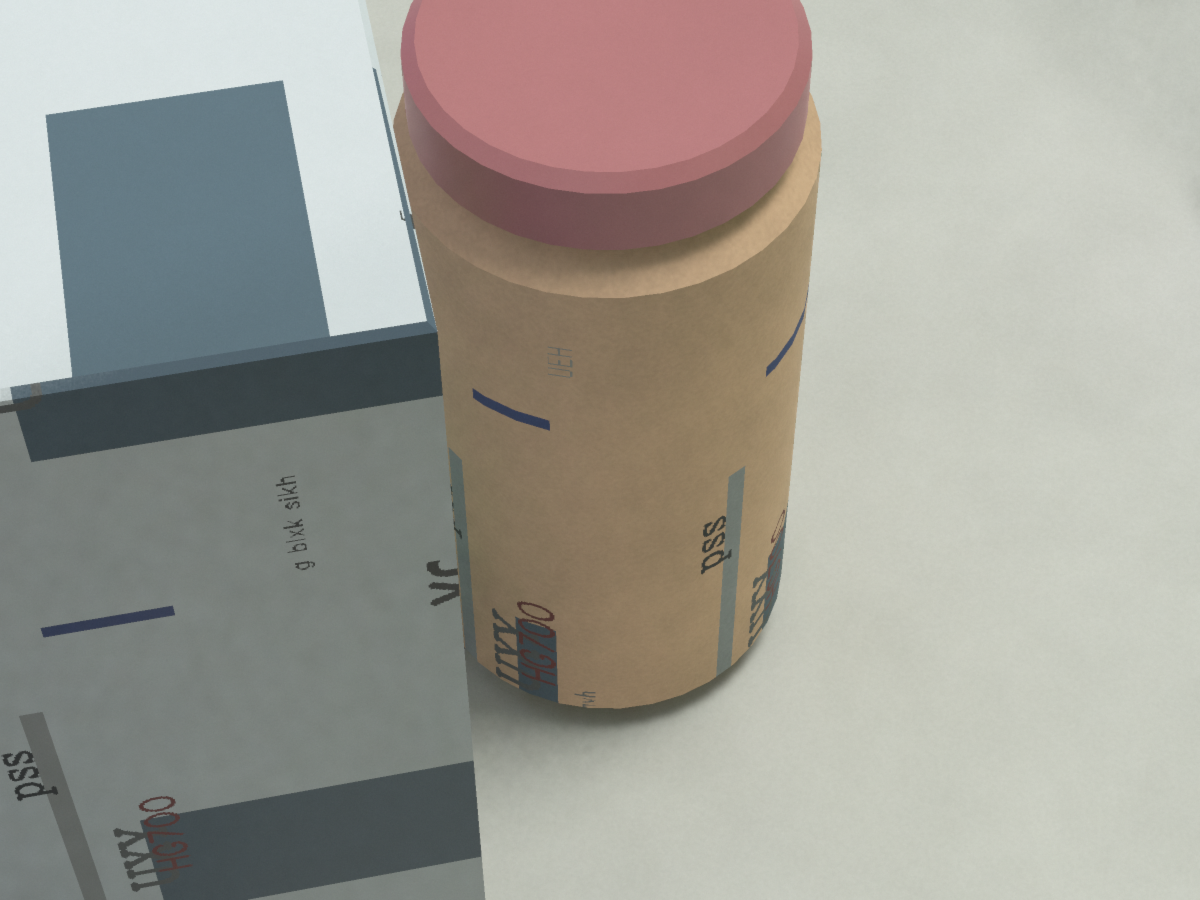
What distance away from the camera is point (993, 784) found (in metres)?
0.426

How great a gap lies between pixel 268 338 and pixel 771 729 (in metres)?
0.223

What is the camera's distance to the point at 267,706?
0.885 ft

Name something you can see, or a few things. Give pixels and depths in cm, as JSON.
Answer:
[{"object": "jar", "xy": [614, 323], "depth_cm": 34.8}]

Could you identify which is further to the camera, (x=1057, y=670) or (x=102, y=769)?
(x=1057, y=670)

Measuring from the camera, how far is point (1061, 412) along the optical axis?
1.555ft

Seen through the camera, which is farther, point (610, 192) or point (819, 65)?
point (819, 65)

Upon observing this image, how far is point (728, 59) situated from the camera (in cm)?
34.3

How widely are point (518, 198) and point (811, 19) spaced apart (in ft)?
0.718

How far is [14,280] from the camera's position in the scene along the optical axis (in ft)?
0.754

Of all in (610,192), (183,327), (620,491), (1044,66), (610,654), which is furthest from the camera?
(1044,66)

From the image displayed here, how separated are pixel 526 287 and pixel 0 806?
0.108 meters

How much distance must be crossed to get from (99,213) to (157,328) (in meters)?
0.016

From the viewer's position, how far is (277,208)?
0.235 metres

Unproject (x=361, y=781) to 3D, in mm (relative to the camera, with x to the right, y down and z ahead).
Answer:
(-27, 37, 286)

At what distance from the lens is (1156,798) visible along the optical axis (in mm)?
424

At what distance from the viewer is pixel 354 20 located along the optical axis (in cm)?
25.0

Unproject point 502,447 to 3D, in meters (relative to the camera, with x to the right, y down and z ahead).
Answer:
(-0.015, 0.000, 0.377)
